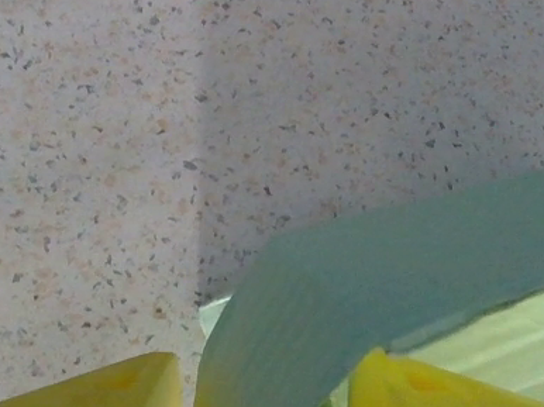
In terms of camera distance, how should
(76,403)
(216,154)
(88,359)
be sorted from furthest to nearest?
(216,154)
(88,359)
(76,403)

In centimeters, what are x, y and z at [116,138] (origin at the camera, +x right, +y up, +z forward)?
(-5.5, 2.3, 19.1)

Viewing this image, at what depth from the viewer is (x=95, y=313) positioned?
178 millimetres

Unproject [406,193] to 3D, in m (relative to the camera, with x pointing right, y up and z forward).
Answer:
(0.052, 0.004, 0.215)

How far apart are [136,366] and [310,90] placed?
151mm

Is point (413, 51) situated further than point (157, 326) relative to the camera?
Yes

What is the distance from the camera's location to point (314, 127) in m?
0.211

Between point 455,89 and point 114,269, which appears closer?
point 114,269

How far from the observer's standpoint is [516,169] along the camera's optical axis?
22.9cm

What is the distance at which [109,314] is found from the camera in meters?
0.178

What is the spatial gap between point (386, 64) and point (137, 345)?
14.5 centimetres

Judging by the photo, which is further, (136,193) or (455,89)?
(455,89)

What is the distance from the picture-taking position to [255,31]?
213 mm

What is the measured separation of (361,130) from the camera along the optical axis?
21.6 centimetres

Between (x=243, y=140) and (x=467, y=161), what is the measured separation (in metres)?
0.093

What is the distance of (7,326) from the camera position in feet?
0.559

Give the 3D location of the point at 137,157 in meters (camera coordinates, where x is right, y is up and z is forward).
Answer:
(-0.047, 0.016, 0.191)

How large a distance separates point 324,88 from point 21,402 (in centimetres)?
16.9

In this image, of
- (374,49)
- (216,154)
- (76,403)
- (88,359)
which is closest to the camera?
(76,403)

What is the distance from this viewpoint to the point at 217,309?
18.6 cm

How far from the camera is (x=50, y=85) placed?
0.189 metres

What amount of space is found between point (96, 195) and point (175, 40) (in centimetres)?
6.6

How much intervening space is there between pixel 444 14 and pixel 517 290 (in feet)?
0.547
